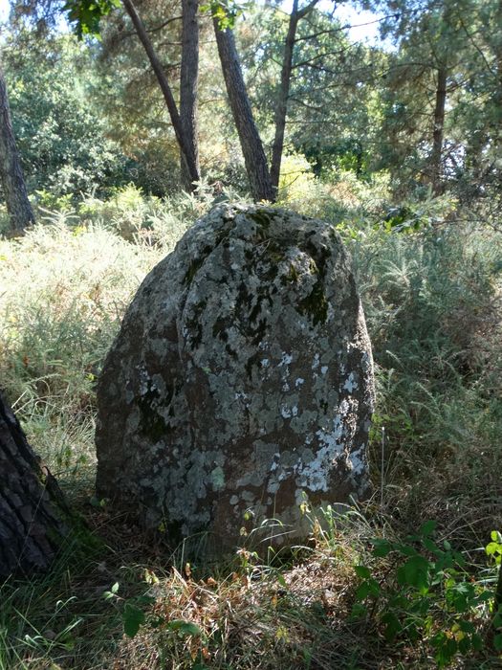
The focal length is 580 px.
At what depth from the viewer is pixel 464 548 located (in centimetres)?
258

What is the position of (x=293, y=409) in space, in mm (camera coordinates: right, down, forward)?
(184, 324, 2535)

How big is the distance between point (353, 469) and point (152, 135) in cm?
1518

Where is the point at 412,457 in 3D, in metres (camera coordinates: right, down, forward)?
(0.90, 0.68, 3.21)

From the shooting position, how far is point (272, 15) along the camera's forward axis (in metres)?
12.6

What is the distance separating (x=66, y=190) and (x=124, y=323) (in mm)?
19962

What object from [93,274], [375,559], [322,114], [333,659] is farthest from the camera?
[322,114]

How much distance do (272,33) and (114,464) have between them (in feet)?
47.2

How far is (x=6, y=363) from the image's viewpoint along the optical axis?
169 inches

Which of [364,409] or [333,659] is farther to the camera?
[364,409]

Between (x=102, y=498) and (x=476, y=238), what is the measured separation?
4.07 m

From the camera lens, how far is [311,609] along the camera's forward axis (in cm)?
217

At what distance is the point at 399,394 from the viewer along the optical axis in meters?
3.67

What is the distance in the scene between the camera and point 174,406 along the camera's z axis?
2.56 meters

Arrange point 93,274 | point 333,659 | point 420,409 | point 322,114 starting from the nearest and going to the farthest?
point 333,659 < point 420,409 < point 93,274 < point 322,114

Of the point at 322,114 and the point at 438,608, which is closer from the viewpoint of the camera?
the point at 438,608

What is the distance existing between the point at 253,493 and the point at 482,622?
0.98 m

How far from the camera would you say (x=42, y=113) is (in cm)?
2339

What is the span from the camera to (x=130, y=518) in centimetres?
268

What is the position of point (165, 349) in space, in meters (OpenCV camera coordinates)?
(-0.38, 0.07, 2.60)

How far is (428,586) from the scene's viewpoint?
188 centimetres

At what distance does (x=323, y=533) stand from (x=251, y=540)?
335mm

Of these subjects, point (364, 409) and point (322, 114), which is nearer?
point (364, 409)
